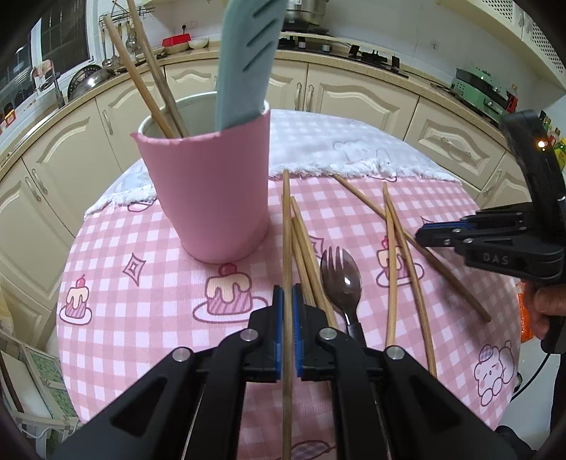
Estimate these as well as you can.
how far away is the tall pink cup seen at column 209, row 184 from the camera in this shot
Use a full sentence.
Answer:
From where the picture was taken, the tall pink cup seen at column 209, row 184 is about 10.5 cm away.
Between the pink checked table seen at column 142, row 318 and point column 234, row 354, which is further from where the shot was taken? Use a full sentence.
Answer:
Of the two, point column 234, row 354 and the pink checked table seen at column 142, row 318, the farther is the pink checked table seen at column 142, row 318.
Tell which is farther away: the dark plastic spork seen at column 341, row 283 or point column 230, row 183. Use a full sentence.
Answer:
Comparing point column 230, row 183 and the dark plastic spork seen at column 341, row 283, the more distant object is the dark plastic spork seen at column 341, row 283.
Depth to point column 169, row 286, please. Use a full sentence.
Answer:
The camera is separated from point column 169, row 286 by 15.2 cm.
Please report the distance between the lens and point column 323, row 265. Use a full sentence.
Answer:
The z-distance from the camera to point column 323, row 265 is 16.9 cm.
